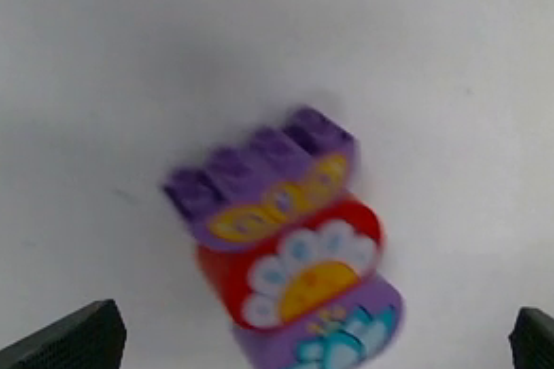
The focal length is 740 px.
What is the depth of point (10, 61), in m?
0.216
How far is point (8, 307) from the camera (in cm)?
25.0
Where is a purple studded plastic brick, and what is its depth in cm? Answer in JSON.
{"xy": [191, 193], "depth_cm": 24.6}
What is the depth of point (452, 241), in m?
0.334
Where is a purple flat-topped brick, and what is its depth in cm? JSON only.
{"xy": [297, 360], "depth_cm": 28.2}
